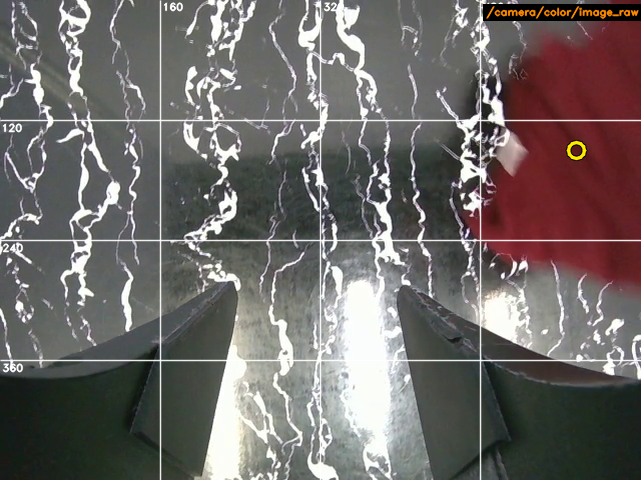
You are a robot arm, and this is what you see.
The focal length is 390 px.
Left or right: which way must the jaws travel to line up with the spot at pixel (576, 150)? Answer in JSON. {"value": "right"}
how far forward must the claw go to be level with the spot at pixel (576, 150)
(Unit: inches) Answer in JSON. {"value_in": 9.7}
